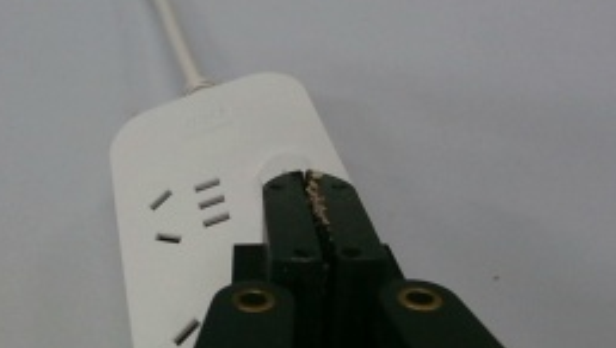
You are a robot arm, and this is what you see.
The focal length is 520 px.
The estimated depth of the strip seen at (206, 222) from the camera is 15 centimetres.
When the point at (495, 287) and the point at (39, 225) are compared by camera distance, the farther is the point at (39, 225).
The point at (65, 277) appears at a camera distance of 18 centimetres.
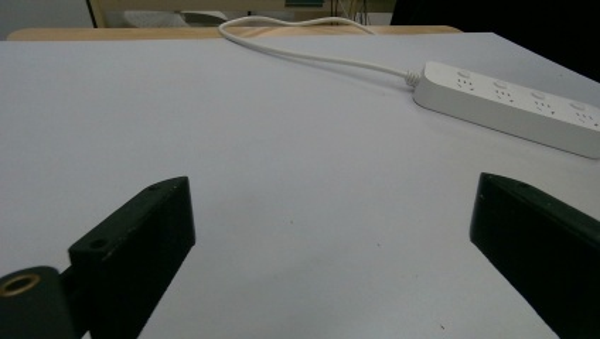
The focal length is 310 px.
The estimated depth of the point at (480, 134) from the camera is 33 centimetres.
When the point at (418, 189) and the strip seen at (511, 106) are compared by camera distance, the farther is the strip seen at (511, 106).
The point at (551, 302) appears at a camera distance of 7 centimetres.
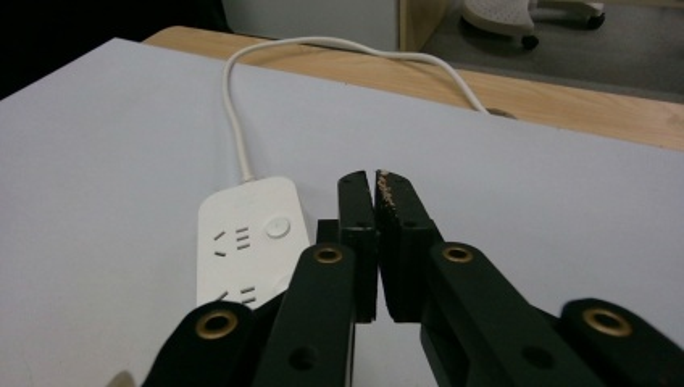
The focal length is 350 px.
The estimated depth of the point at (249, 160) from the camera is 32 centimetres.
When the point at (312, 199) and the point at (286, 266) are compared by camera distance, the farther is the point at (312, 199).
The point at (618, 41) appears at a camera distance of 161 centimetres.
